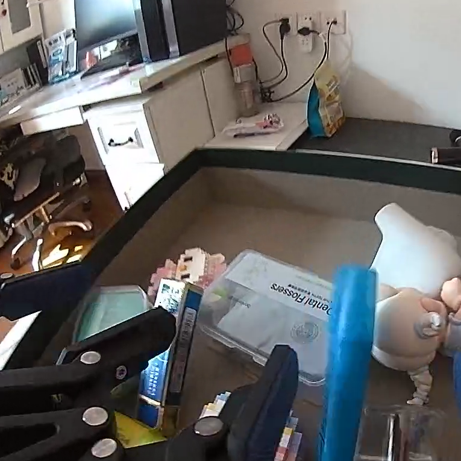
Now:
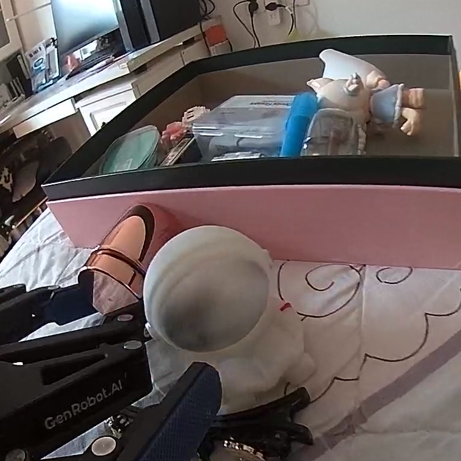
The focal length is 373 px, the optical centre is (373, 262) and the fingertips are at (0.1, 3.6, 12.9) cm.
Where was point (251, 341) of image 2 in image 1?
out of view
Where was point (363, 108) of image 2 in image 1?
[436, 345]
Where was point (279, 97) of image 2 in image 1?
[313, 280]
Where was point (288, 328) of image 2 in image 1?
out of view
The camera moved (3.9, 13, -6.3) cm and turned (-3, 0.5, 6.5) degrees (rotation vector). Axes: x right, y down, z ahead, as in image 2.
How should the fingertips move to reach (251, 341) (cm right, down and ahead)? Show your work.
Match in image 1: out of view, so can't triangulate
Depth ~ 12.6 cm
Right of the camera ~ -4.4 cm
Down from the camera ~ 2.8 cm
From the fingertips = (right, down, depth) - fingertips = (-4.4, 2.8, 12.6) - (0.1, 3.6, 12.9) = (-4.5, -0.8, -0.3) cm
Is that point where the fingertips would close? maybe
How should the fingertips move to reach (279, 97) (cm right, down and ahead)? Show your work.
Match in image 1: (313, 280)
Lens distortion: too large to triangulate
Depth ~ 26.2 cm
Right of the camera ~ -7.3 cm
Down from the camera ~ -12.8 cm
From the fingertips = (right, down, depth) - fingertips = (-7.3, -12.8, 26.2) - (0.1, 3.6, 12.9) = (-7.4, -16.4, 13.3) cm
Is that point where the fingertips would close? no
